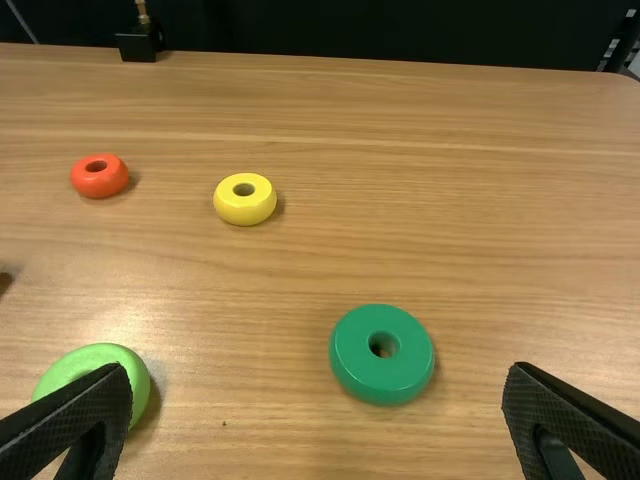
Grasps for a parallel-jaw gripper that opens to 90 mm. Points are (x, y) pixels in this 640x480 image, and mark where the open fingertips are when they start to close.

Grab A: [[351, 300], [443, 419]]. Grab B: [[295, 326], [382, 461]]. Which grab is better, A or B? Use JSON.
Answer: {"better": "A", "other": "slips"}

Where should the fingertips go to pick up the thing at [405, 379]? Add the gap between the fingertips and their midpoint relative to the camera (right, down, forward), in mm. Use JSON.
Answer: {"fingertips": [[313, 336], [448, 386]], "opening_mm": 79, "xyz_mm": [37, 67, 220]}

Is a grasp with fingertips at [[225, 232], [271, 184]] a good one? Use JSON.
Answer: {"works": true}

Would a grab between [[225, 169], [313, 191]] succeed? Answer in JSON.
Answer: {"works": false, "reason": "misses"}

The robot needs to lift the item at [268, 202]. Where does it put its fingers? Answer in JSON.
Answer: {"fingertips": [[202, 209], [289, 201]]}

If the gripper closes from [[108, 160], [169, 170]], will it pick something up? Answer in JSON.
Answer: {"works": false, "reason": "slips"}

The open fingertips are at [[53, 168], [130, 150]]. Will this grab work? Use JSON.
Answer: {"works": false, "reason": "misses"}

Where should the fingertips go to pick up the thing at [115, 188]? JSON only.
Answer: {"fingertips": [[61, 194], [142, 171]]}

